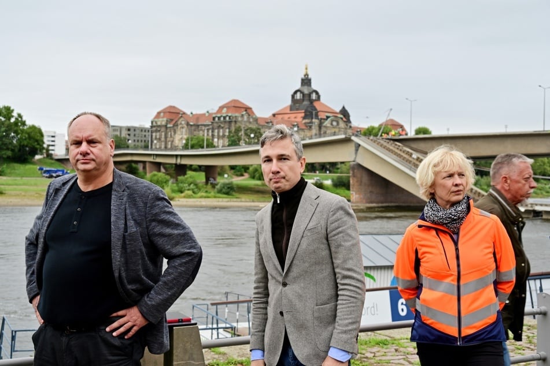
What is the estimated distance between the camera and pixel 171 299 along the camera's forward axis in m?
2.83

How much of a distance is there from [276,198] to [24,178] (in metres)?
72.5

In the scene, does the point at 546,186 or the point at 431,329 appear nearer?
the point at 431,329

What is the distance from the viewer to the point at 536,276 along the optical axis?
32.6ft

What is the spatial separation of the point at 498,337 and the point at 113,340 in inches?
72.6

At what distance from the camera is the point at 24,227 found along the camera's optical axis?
104 feet

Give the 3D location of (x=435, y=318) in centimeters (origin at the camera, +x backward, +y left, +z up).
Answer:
(-306, -80, -68)

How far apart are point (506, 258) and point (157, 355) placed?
186cm

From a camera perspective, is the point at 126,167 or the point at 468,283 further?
the point at 126,167

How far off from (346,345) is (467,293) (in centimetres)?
72

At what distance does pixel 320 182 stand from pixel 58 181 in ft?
210

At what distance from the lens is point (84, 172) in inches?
113

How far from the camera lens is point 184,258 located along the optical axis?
2855 mm

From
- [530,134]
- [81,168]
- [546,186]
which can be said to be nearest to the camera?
[81,168]

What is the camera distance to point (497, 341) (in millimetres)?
3035

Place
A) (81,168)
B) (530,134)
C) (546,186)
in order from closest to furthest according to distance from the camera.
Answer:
1. (81,168)
2. (530,134)
3. (546,186)

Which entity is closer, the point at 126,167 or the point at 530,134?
the point at 530,134

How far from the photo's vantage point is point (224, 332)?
1154 centimetres

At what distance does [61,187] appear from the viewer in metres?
3.03

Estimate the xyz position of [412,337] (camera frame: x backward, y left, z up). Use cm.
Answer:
(-315, -70, -79)

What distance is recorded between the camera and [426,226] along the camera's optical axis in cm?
318

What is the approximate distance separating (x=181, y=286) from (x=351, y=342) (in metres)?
0.81

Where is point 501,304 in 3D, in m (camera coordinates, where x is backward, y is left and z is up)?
(-3.22, -1.19, -0.64)
